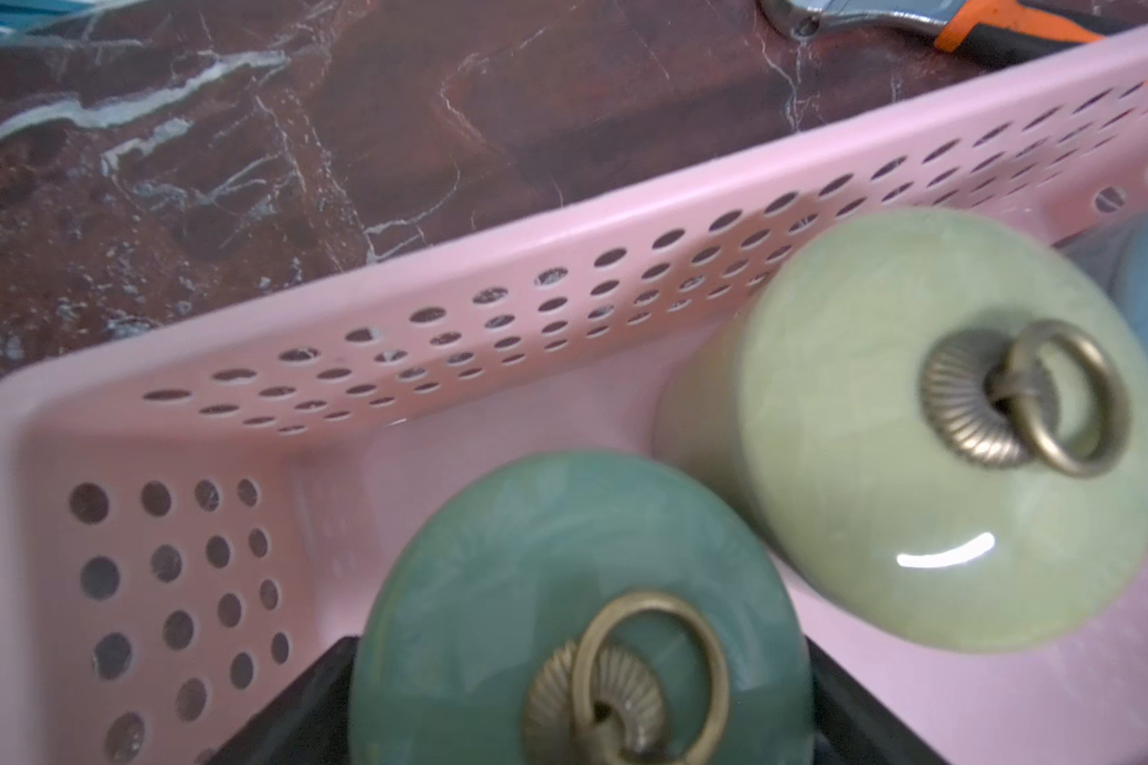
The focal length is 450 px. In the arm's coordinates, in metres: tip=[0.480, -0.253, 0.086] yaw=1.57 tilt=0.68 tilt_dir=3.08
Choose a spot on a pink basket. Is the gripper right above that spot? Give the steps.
Pink basket: pixel (297, 419)
Spot straight below the gripper: (571, 653)
Error right in the image ≈ -0.081 m
Error up in the image ≈ 0.053 m
Image right, in the arm's axes = (cos(yaw), sin(yaw)) = (cos(1.57), sin(1.57)) = (0.001, 1.000)
Image up, in the arm's axes = (-sin(yaw), cos(yaw)) = (-1.000, 0.001)
Move = error right * image right + error up * image up = -0.081 * (0.001, 1.000) + 0.053 * (-1.000, 0.001) = (-0.053, -0.081) m
New position = tip + move = (0.480, -0.253) + (-0.053, -0.081) = (0.427, -0.334) m
Distance to move = sqrt((-0.053)^2 + (-0.081)^2) = 0.097 m
Lined up (within 0.02 m)? 0.097 >= 0.02, so no
